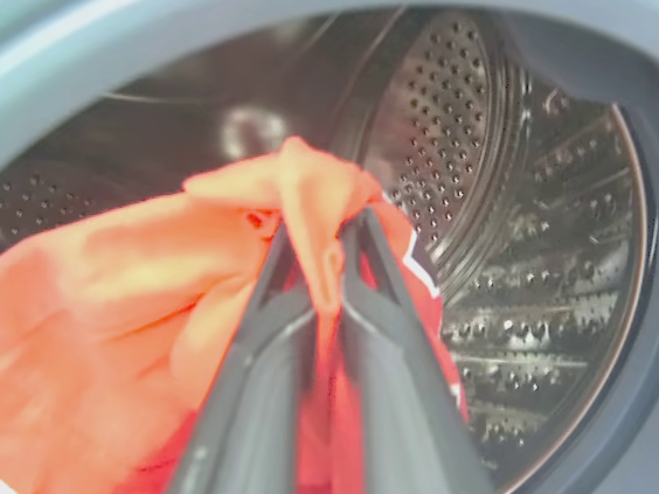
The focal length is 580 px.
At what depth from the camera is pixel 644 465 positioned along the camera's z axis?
0.279 metres

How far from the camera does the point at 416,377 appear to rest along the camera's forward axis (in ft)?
0.241

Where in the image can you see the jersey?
[101, 327]

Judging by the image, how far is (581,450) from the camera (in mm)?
316

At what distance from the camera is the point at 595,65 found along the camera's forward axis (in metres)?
0.189

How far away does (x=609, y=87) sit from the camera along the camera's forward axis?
197mm

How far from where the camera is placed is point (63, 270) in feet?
0.393

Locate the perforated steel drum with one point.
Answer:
(533, 244)
